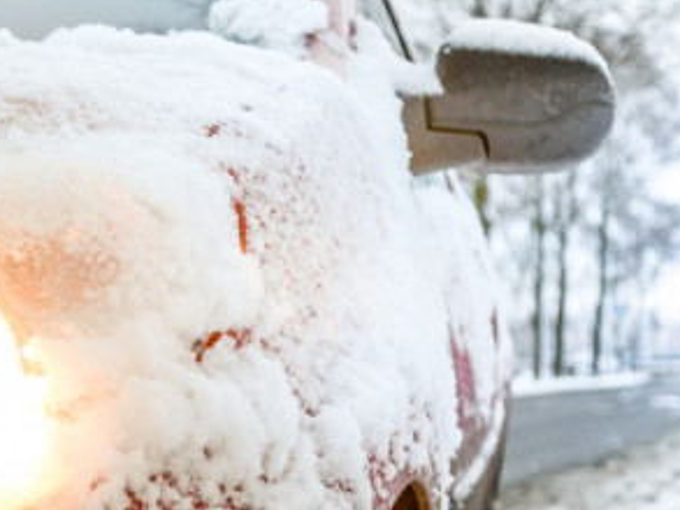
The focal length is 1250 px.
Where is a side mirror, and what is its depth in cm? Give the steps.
Pixel: (511, 100)
Edge pixels: (404, 121), (611, 84)
Span in the image = √((611 − 404)² + (121 − 84)²) = 210 px
Real span ≈ 22.0 cm
Depth = focal length × real span / span in the image = 1250 × 22.0 / 210 = 131.0 cm
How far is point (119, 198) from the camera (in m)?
1.018
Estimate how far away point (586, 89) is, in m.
1.316
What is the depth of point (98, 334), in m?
0.990
